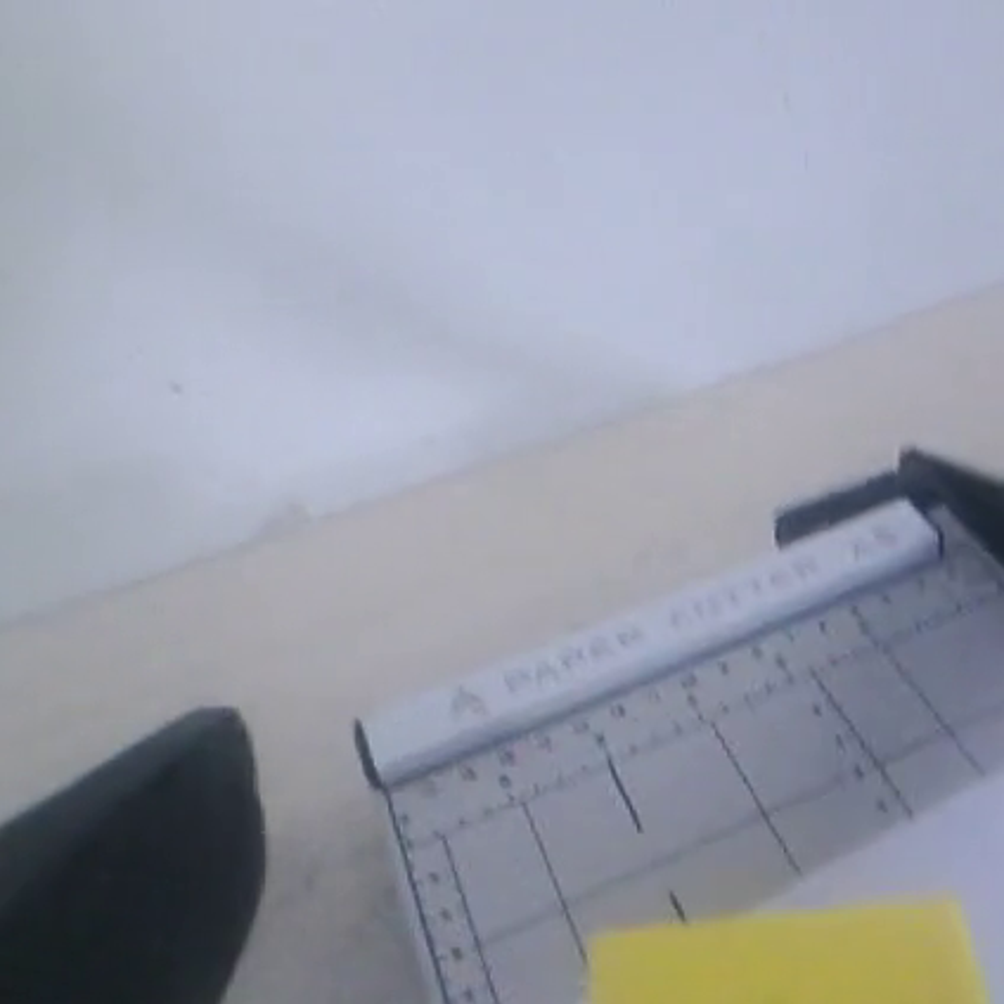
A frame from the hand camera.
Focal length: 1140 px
real length of the grey gridded cutter board @ (668, 763)?
A. 0.50 meters B. 0.30 meters C. 0.10 meters D. 0.18 meters
D. 0.18 meters
